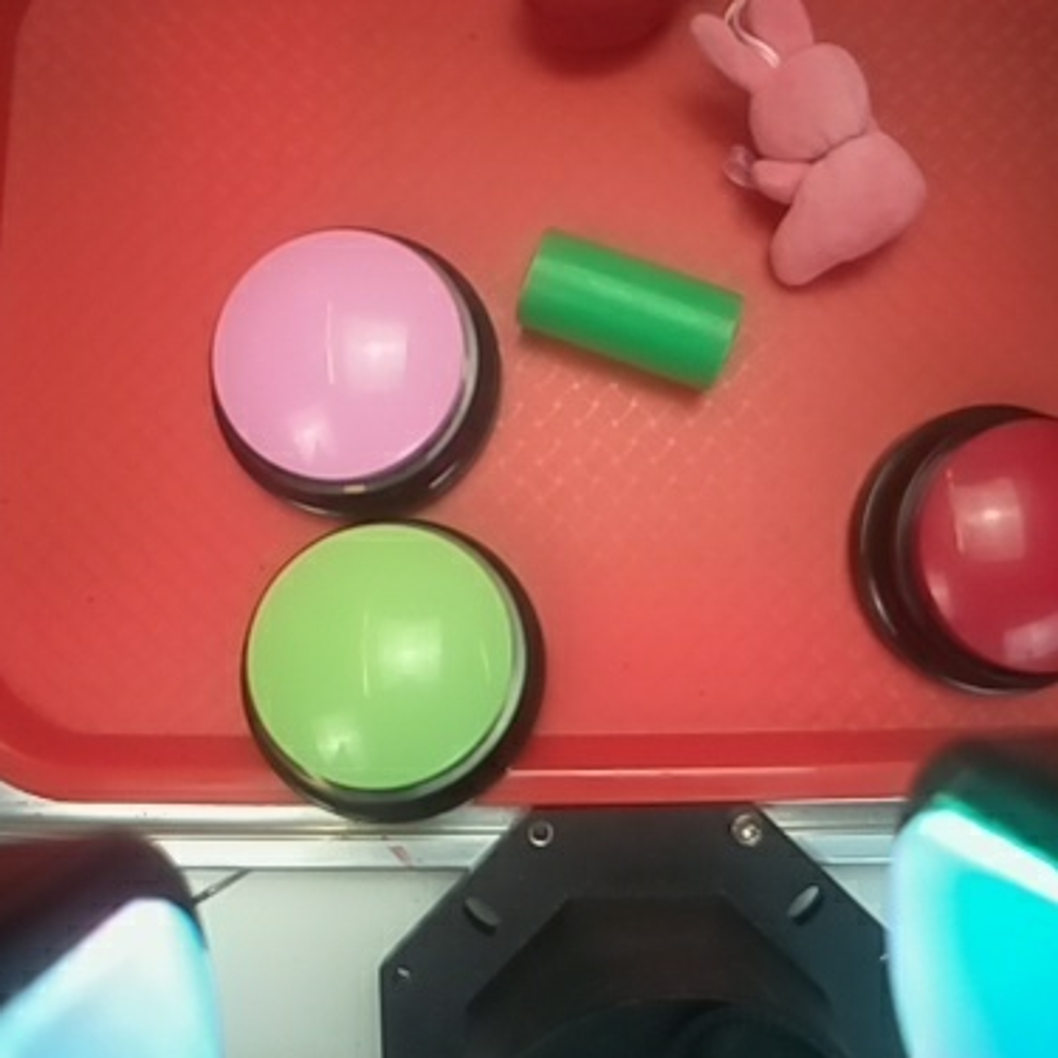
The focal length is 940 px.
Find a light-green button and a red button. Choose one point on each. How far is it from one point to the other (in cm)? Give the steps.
Light-green button: pixel (387, 653), depth ≈ 24.4 cm
Red button: pixel (1028, 543), depth ≈ 24.3 cm
Gap in the image plane ≈ 17.1 cm
Depth gap = 24.4 - 24.3 = 0.1 cm
Straight-line distance = √(gap in the image plane² + depth gap²) = √(17.1² + 0.1²) = 17.1 cm
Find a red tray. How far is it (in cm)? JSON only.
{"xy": [74, 117], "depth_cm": 28.8}
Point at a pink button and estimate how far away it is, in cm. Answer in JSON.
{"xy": [354, 356], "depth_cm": 25.2}
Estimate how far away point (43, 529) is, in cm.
28.0
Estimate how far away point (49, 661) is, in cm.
27.7
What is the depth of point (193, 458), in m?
0.281
